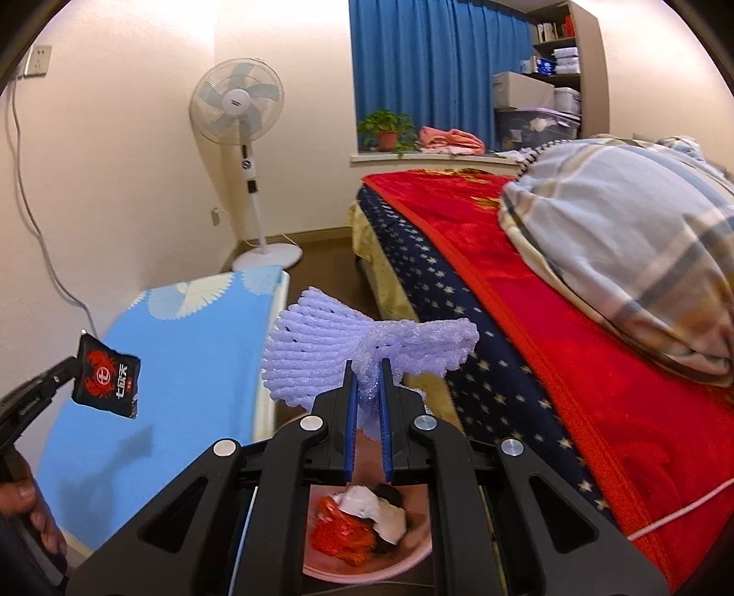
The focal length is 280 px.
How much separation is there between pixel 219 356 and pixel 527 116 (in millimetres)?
2417

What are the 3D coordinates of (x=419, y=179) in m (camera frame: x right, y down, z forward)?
(0.182, -0.424, 0.905)

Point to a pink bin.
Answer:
(360, 572)

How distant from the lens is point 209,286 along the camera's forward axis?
2.040 feet

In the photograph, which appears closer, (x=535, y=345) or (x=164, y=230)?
(x=535, y=345)

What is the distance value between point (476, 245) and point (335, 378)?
12.53 inches

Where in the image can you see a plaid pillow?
(633,239)

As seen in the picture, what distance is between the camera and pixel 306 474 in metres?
0.064

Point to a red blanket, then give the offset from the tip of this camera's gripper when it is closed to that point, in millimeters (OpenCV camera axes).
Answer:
(574, 344), offset (196, 4, 84)

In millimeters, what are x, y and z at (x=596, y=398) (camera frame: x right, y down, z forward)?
(187, 79, 162)

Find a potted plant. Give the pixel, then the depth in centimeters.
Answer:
(388, 131), 156.7 centimeters

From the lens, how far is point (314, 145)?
138.4 centimetres

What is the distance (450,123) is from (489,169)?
0.699 metres

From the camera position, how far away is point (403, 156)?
1.489m

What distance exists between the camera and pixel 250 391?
34.7 centimetres

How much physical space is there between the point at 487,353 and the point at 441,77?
2398mm

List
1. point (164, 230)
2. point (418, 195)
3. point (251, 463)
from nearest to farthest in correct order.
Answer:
point (251, 463)
point (418, 195)
point (164, 230)

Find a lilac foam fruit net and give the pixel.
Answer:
(330, 353)

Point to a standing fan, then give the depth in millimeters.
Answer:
(241, 110), 930 millimeters

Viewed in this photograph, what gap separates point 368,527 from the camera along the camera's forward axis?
363 millimetres

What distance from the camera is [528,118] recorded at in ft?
5.138

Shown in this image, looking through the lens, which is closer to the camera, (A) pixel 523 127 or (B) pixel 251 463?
(B) pixel 251 463

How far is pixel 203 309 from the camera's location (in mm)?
544
